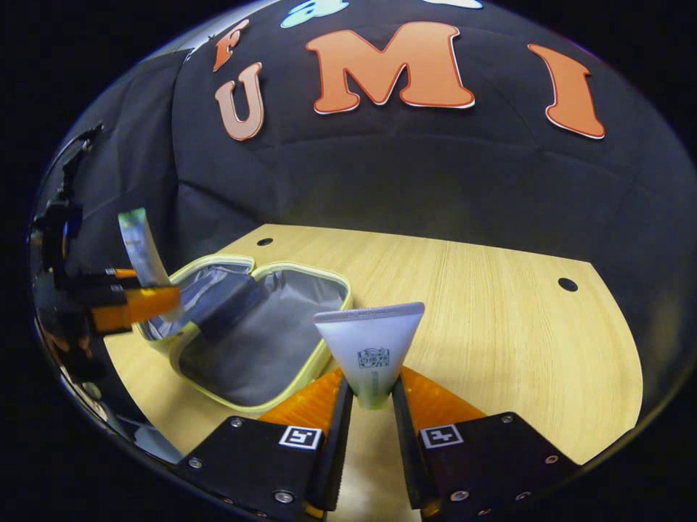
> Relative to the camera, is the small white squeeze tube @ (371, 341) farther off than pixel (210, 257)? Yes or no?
no
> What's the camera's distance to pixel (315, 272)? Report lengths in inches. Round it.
15 inches
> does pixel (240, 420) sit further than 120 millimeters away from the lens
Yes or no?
no
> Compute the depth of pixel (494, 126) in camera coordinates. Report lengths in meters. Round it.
0.34 meters
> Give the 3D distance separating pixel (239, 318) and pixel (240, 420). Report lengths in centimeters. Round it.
31 centimeters
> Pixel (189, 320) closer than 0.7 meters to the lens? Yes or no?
yes
